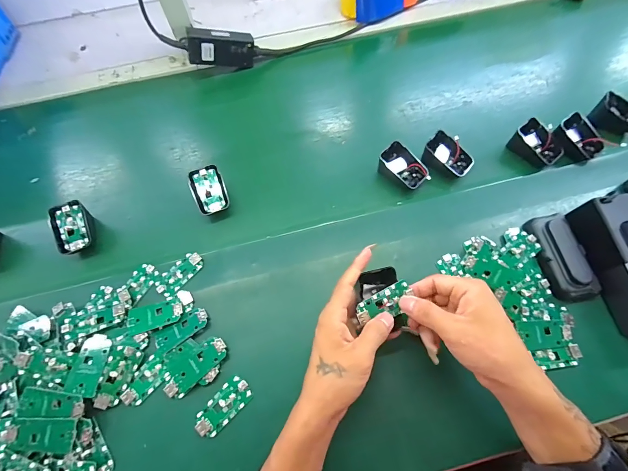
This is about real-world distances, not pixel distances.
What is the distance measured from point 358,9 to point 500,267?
0.577 meters

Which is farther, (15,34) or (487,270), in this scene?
(15,34)

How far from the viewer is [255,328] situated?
0.380m

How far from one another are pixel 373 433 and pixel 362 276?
160mm

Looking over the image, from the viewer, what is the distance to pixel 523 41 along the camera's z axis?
69.7 cm

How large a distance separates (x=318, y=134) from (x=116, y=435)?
668mm

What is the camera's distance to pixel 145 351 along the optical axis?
36.7 cm

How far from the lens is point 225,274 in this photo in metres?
0.405

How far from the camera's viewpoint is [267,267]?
415 mm

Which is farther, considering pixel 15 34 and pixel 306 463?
pixel 15 34

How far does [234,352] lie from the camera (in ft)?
1.204

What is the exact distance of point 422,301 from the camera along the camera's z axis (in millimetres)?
312

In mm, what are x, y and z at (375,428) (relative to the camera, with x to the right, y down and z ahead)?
(63, 197, 324)

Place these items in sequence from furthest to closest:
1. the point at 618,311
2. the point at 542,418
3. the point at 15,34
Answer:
the point at 15,34 > the point at 618,311 > the point at 542,418

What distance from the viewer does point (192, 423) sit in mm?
336

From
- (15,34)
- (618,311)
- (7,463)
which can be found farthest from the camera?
(15,34)

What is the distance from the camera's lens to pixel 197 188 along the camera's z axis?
44.7cm

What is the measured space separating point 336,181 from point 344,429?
575mm

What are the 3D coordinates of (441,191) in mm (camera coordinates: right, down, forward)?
(188, -65, 464)

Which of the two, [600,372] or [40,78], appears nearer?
[600,372]

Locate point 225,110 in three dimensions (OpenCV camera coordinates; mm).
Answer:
(-190, -267, 675)

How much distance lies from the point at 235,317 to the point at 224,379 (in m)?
0.068

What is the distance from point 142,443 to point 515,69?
2.606 ft
